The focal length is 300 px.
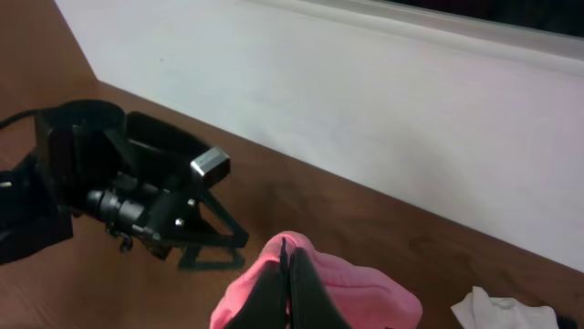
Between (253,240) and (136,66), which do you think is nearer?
(253,240)

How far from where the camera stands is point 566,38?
1.240ft

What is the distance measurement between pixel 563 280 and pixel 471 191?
0.768 ft

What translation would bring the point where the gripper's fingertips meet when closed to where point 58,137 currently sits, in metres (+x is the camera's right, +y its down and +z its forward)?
(-0.196, -0.057, 0.155)

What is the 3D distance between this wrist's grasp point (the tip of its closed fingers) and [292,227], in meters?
0.54

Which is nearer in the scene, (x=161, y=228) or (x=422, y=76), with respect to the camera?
(x=161, y=228)

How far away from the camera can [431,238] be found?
60.8cm

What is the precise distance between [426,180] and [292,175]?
0.972ft

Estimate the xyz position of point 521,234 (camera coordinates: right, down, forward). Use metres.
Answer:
(0.451, 0.138, 0.569)

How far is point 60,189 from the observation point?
272 mm

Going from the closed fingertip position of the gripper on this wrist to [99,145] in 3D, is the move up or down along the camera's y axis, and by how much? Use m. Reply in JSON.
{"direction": "up", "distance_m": 0.051}

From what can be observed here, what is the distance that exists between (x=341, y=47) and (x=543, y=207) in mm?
446

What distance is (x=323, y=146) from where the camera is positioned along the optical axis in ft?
2.22

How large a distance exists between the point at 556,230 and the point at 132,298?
77.0 centimetres

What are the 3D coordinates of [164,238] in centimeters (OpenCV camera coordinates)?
(-10.8, 6.5, 25.5)

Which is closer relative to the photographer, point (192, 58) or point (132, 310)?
point (132, 310)

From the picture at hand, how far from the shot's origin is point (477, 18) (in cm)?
41.5

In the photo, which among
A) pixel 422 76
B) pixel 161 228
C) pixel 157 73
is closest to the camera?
pixel 161 228

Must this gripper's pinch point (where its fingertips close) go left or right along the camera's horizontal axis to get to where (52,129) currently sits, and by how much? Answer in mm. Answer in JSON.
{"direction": "left", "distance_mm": 199}

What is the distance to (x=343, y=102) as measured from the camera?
0.57 metres

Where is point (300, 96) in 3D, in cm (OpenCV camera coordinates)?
(2.4, -13.8, 61.2)

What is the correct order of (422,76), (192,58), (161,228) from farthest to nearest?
(192,58) > (422,76) > (161,228)

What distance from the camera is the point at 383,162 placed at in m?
0.62

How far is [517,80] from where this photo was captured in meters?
0.40

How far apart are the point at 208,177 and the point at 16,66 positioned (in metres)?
0.85

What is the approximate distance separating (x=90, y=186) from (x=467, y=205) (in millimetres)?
629

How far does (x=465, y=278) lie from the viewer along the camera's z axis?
0.55 m
